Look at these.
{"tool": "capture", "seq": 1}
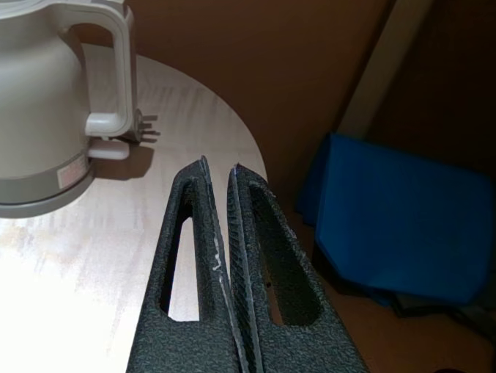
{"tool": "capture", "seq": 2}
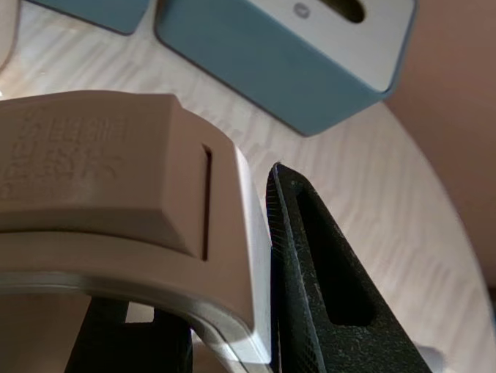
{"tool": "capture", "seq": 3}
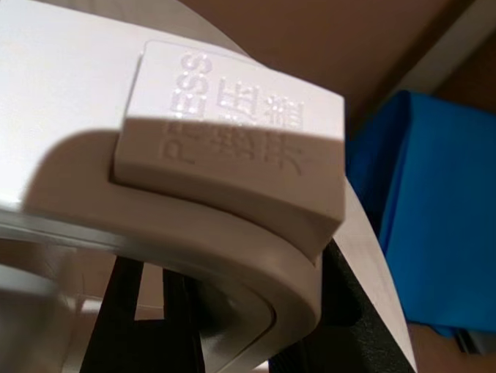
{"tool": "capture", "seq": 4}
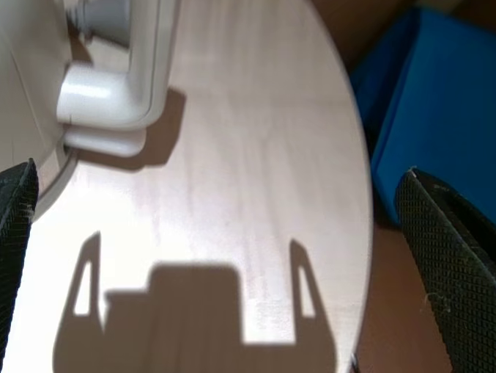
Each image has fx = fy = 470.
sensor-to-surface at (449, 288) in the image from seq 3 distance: 53.8 cm
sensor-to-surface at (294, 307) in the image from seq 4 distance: 23.3 cm
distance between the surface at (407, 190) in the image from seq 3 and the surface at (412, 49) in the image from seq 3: 18.2 cm
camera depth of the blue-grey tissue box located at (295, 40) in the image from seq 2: 31.8 cm
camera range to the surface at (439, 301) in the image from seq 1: 65.2 cm
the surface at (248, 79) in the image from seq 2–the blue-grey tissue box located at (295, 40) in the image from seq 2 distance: 5.9 cm
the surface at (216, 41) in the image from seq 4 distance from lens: 28.7 cm
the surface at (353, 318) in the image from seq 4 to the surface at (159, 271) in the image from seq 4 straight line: 9.6 cm
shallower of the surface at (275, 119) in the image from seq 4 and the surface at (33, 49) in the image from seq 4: the surface at (33, 49) in the image from seq 4
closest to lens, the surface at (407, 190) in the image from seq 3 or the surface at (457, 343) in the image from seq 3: the surface at (407, 190) in the image from seq 3
